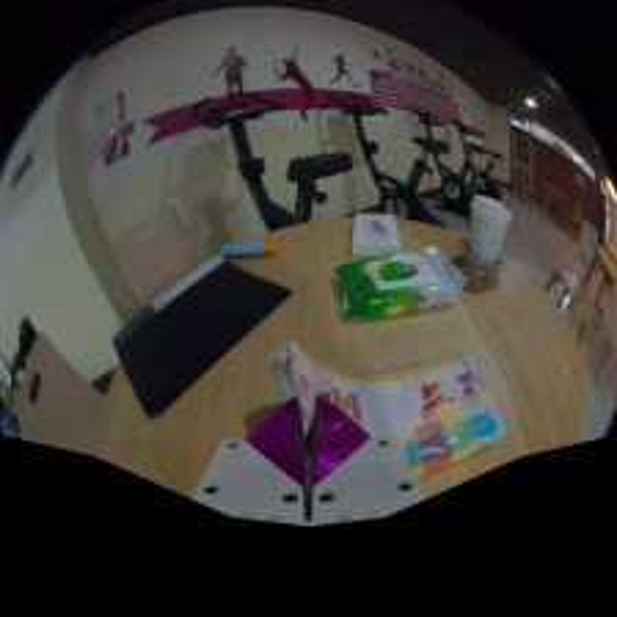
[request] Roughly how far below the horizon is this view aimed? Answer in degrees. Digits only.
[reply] 42
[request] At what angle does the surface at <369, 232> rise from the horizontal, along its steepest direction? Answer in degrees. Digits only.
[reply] 2
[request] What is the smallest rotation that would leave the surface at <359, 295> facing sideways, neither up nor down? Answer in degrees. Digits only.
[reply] 65
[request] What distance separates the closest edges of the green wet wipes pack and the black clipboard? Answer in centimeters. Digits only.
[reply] 8.2
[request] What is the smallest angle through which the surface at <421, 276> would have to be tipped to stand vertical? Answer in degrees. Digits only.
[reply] 87
